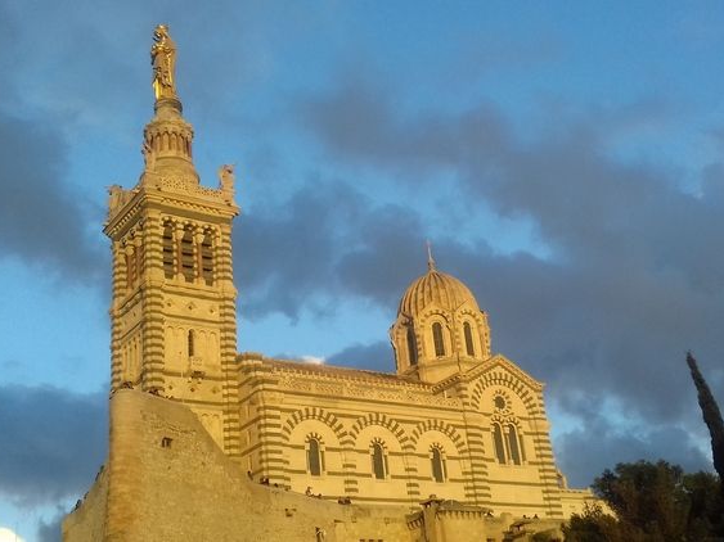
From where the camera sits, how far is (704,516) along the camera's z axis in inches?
1680

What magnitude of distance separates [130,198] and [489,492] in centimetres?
2332

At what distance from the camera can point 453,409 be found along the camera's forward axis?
51.6 meters

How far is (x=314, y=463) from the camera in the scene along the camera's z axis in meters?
46.5

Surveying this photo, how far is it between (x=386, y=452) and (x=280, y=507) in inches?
535

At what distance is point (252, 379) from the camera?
46318 mm

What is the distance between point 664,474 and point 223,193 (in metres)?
25.7

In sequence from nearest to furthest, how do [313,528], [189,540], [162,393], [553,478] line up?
[189,540]
[313,528]
[162,393]
[553,478]

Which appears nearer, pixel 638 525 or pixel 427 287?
pixel 638 525

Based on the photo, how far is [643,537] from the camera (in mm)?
36239

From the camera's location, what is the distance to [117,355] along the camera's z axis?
48.8 m

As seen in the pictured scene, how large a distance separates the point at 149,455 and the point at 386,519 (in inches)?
509

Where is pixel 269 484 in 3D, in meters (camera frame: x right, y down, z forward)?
(-3.57, 8.27, 39.13)

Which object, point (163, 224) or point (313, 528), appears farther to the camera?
point (163, 224)

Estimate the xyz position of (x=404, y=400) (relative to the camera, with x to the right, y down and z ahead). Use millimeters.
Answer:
(2113, 6432, 50245)

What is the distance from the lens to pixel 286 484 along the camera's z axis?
44.2 m

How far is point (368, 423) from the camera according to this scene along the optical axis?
48.6 m

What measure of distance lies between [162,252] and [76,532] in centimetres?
1601

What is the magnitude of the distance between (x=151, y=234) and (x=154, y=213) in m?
1.24

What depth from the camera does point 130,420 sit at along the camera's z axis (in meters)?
30.2

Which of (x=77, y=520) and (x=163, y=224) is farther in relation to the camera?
(x=163, y=224)

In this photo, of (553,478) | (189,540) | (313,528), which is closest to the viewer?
(189,540)

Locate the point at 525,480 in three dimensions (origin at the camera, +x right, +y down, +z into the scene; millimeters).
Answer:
(8505, 10951, 52439)
